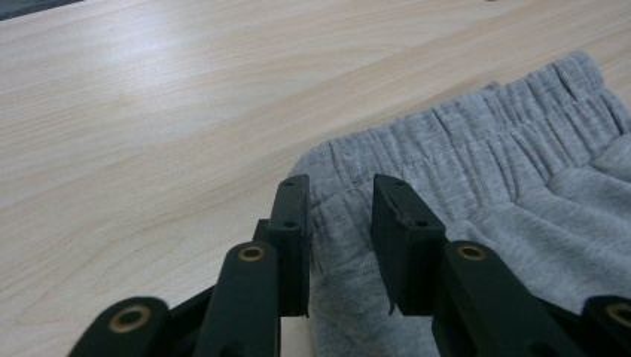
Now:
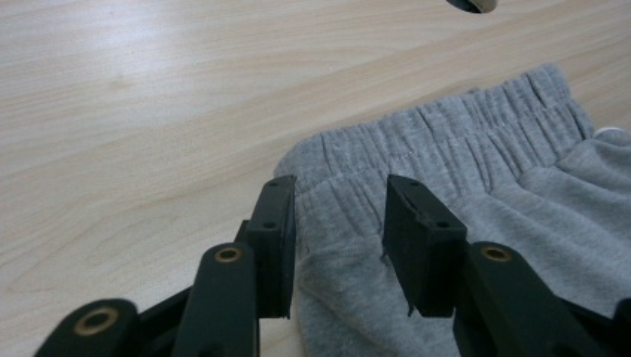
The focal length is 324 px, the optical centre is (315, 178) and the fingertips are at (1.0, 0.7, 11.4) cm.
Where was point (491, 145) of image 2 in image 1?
[516, 146]
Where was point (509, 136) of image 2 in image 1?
[536, 134]
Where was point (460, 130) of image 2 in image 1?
[481, 132]
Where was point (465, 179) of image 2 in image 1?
[486, 187]
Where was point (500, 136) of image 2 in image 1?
[526, 135]
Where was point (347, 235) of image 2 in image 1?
[362, 252]
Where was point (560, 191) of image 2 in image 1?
[597, 194]
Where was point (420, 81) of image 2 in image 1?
[432, 78]
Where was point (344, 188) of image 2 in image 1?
[357, 201]
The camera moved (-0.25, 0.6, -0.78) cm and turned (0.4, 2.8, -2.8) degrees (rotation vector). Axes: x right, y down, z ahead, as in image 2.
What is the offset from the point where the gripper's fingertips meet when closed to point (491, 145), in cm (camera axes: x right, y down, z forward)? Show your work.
Match in image 1: (516, 146)
Lens distortion: small
With the camera's turn undone = (516, 146) rotated by (-0.4, -2.8, 2.8) degrees = (496, 158)
Shift in y = 158 - 145 = 13 px
Pixels from centre = 158 - 178 = -20 px
Depth = (focal length * move down - pixels from centre * move ahead) / shift = (324 * 0.6 - (-20) * (-0.78)) / 13 = (194.4 - 15.6) / 13 = 178.8 / 13 = 13.8 cm
Right of the camera = (x - centre x) * depth / focal length = (491 - 315) * 13.8 / 324 = 7.5 cm
Down from the camera = (y - centre y) * depth / focal length = (145 - 178) * 13.8 / 324 = -1.4 cm
From the fingertips = (right, down, depth) - fingertips = (7.5, -1.4, 13.8) - (1.0, 0.7, 11.4) = (6.5, -2.1, 2.4) cm
Between the fingers? no
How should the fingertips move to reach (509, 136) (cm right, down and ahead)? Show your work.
Match in image 1: (536, 134)
Lens distortion: small
With the camera's turn undone = (536, 134) rotated by (-0.4, -2.8, 2.8) degrees = (515, 148)
Shift in y = 148 - 136 = 12 px
Pixels from centre = 148 - 178 = -30 px
Depth = (focal length * move down - pixels from centre * move ahead) / shift = (324 * 0.6 - (-30) * (-0.78)) / 12 = (194.4 - 23.4) / 12 = 171 / 12 = 14.2 cm
Right of the camera = (x - centre x) * depth / focal length = (509 - 315) * 14.2 / 324 = 8.5 cm
Down from the camera = (y - centre y) * depth / focal length = (136 - 178) * 14.2 / 324 = -1.8 cm
From the fingertips = (right, down, depth) - fingertips = (8.5, -1.8, 14.2) - (1.0, 0.7, 11.4) = (7.5, -2.5, 2.8) cm
Between the fingers? no
